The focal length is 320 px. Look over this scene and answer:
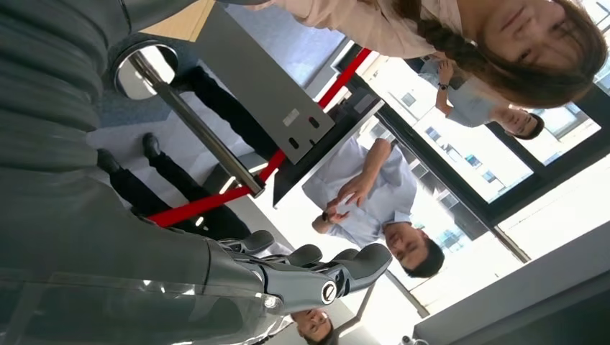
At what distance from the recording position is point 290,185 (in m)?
1.408
